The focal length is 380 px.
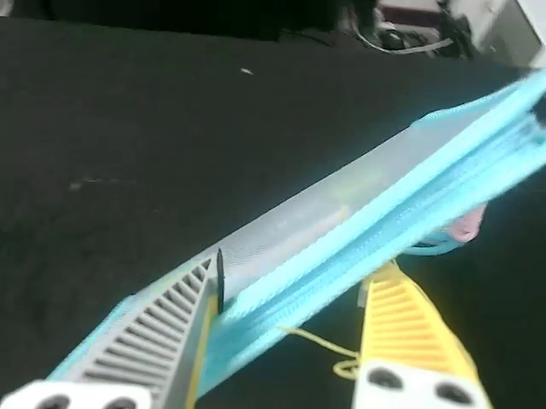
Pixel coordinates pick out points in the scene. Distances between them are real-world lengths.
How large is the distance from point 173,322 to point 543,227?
382 mm

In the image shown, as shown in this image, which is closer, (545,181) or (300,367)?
(300,367)

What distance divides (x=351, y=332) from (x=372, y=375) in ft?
0.715

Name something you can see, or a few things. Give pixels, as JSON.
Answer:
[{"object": "pouch", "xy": [358, 230]}]

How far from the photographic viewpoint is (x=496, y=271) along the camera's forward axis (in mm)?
330

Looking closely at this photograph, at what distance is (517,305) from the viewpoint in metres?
0.309

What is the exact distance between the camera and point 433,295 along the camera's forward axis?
0.313 metres

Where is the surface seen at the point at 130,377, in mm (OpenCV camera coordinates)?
(-29, 35, 79)

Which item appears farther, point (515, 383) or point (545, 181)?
point (545, 181)

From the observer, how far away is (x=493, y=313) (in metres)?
0.304

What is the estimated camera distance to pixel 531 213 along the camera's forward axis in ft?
1.215

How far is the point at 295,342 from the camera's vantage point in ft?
0.911

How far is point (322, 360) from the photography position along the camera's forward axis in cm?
27.1

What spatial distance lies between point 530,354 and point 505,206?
147mm

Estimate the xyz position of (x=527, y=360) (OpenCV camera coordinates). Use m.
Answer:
(0.186, 0.113, 0.281)

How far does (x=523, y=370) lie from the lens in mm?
275

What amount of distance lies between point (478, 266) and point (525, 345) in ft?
0.230
